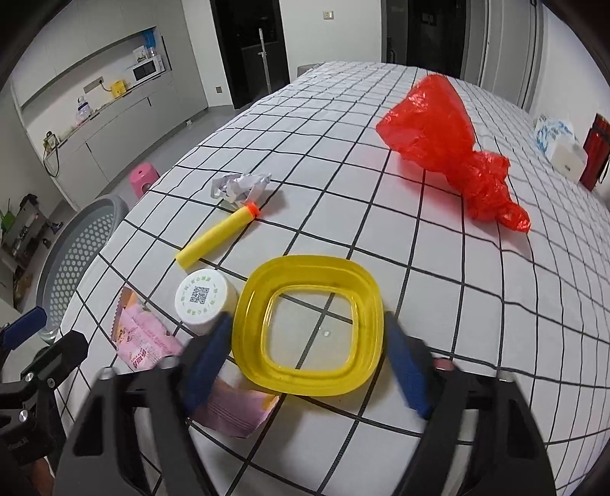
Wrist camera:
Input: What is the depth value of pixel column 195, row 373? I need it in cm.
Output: around 6.9 centimetres
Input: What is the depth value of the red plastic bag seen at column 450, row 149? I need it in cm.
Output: around 13.9 centimetres
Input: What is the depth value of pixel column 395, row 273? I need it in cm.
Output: around 13.9 centimetres
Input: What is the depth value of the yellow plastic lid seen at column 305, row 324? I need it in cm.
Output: around 12.6 centimetres
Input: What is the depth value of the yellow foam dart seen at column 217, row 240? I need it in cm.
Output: around 15.7 centimetres
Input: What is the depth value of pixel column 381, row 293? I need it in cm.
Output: around 13.2 centimetres
